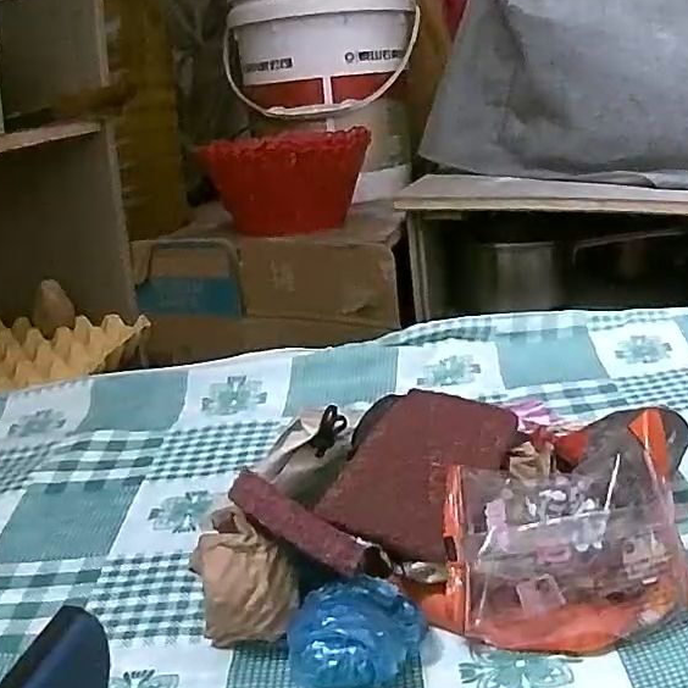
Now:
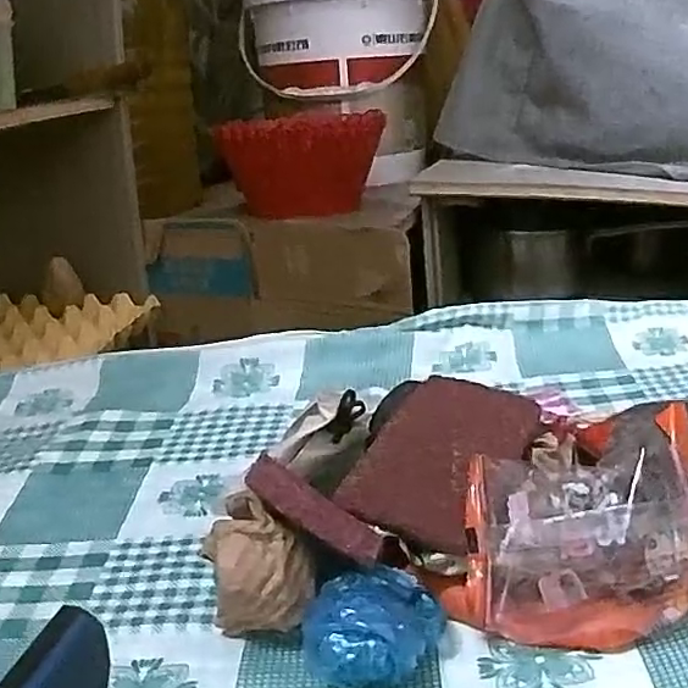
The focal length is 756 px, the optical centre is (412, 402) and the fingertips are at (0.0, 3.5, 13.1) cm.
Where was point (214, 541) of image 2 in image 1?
[200, 554]
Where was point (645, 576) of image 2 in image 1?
[623, 580]
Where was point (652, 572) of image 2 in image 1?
[629, 576]
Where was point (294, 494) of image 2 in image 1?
[275, 507]
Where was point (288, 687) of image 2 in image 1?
out of view
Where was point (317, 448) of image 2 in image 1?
[301, 462]
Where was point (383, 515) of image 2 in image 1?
[363, 526]
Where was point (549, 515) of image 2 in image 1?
[525, 522]
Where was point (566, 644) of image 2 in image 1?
[545, 648]
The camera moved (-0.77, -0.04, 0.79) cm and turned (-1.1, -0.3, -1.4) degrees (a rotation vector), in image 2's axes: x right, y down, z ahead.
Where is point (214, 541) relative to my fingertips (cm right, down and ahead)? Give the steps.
Same point in image 1: (200, 554)
Lens distortion: too large to triangulate
Depth ≈ 28.2 cm
Right of the camera ≈ -7.7 cm
Down from the camera ≈ 5.4 cm
Offset = (right, down, depth) - fingertips = (-7.7, 5.4, 28.2) - (0.0, 3.5, 13.1) = (-7.7, 1.9, 15.1) cm
Between the fingers? no
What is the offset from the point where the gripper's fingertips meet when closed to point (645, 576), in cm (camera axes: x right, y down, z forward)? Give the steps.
Same point in image 1: (623, 580)
Lens distortion: too large to triangulate
Depth ≈ 28.3 cm
Right of the camera ≈ 9.2 cm
Down from the camera ≈ 6.9 cm
Offset = (right, down, depth) - fingertips = (9.2, 6.9, 28.3) - (0.0, 3.5, 13.1) = (9.2, 3.4, 15.2) cm
Between the fingers? no
